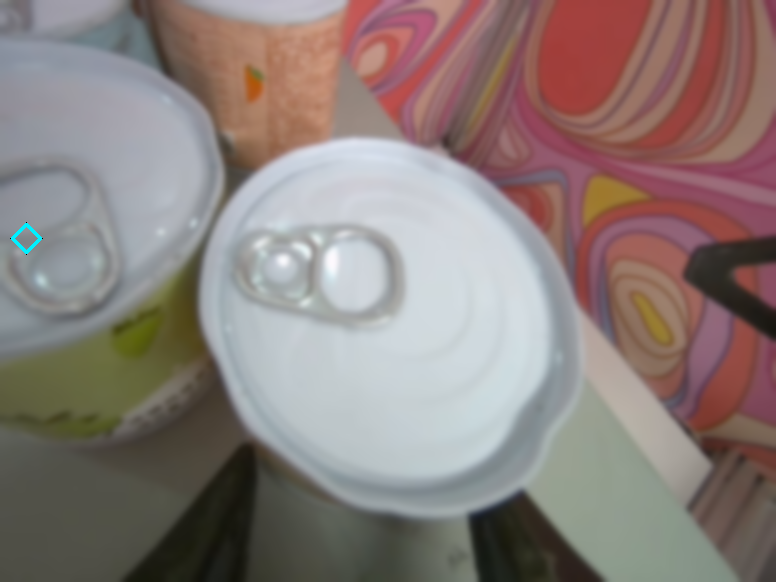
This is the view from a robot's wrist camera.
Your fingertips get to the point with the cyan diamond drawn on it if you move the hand 0.06 m left, 0.07 m up and 0.01 m back.
